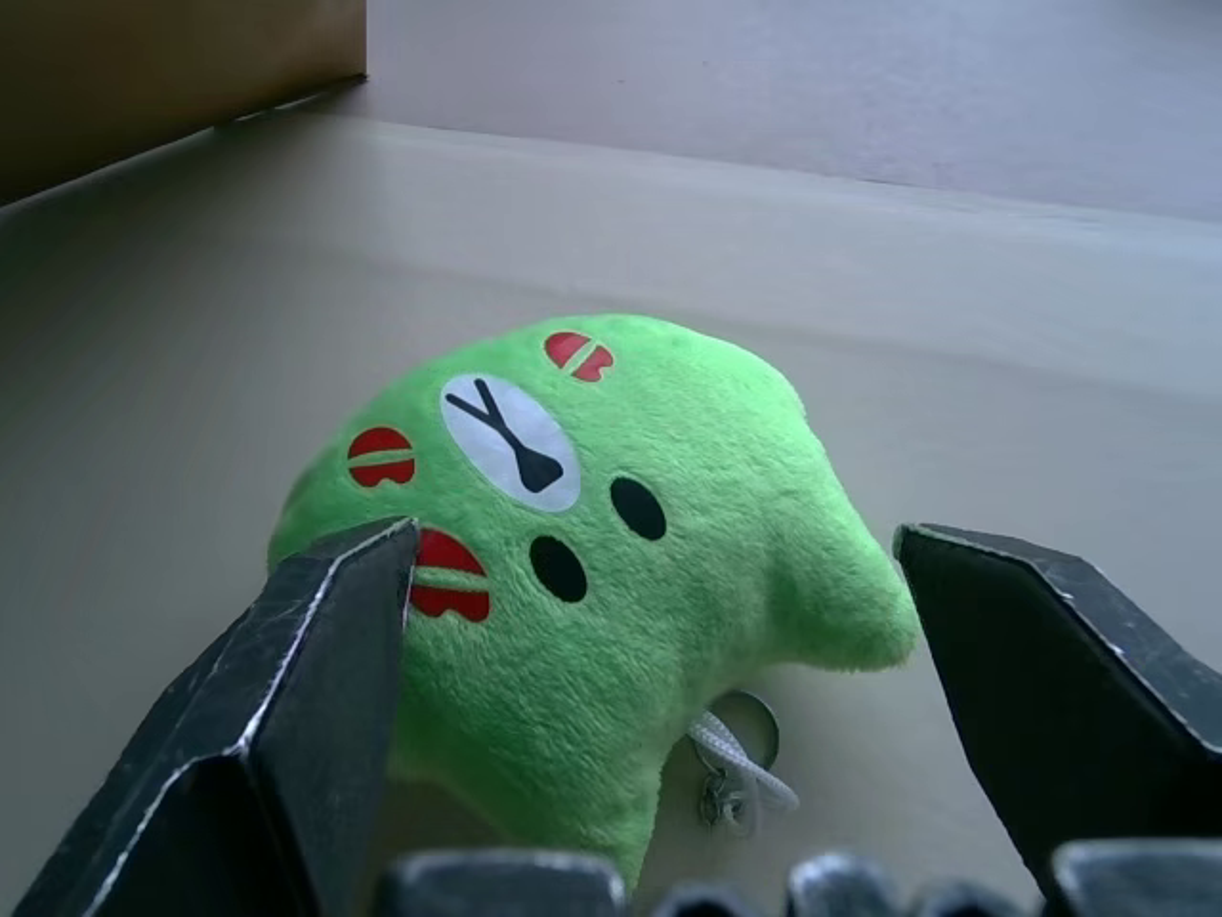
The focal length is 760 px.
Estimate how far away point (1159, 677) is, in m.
0.062
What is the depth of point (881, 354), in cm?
18.7
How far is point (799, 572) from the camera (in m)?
0.119
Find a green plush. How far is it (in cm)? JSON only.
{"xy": [575, 554], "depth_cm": 11.2}
